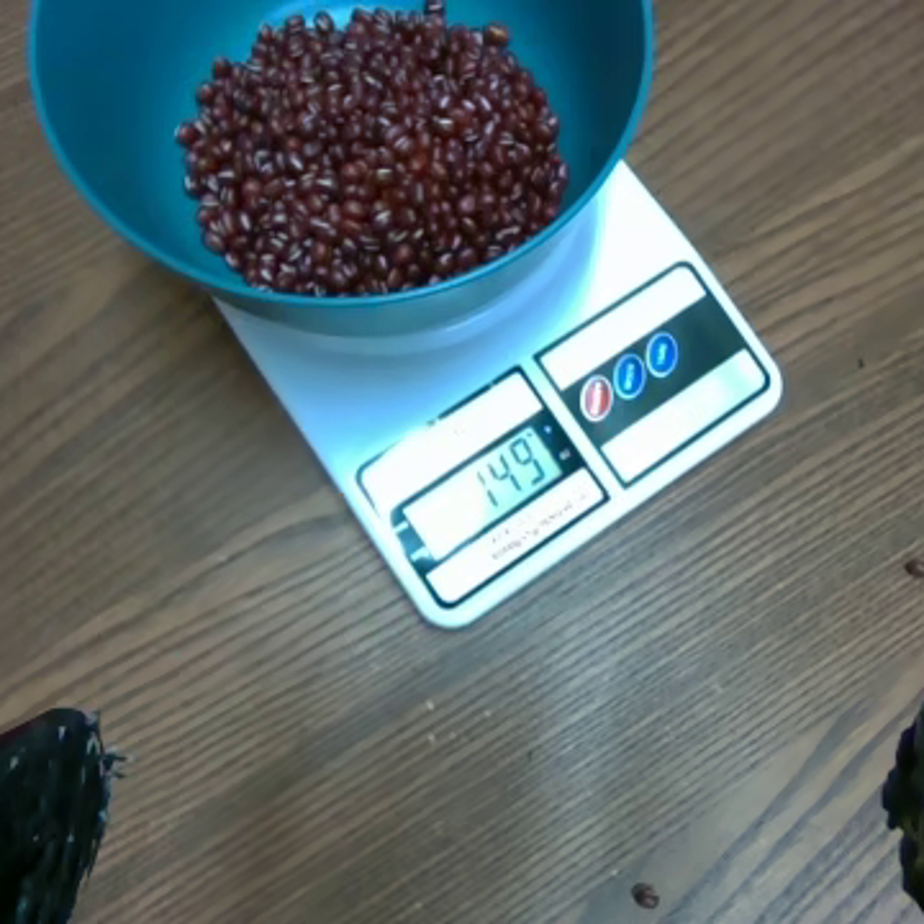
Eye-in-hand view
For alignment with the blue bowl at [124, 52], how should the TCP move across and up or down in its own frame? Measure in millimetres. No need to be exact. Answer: left 116 mm, up 74 mm
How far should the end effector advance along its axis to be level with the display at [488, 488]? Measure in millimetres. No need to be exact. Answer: around 178 mm
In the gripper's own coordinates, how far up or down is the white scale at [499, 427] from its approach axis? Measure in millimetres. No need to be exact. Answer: down 41 mm
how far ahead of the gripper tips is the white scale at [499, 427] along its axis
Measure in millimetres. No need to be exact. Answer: around 189 mm
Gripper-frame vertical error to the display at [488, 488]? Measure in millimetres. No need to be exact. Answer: down 59 mm
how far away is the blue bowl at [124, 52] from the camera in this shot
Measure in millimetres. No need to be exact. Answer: around 248 mm
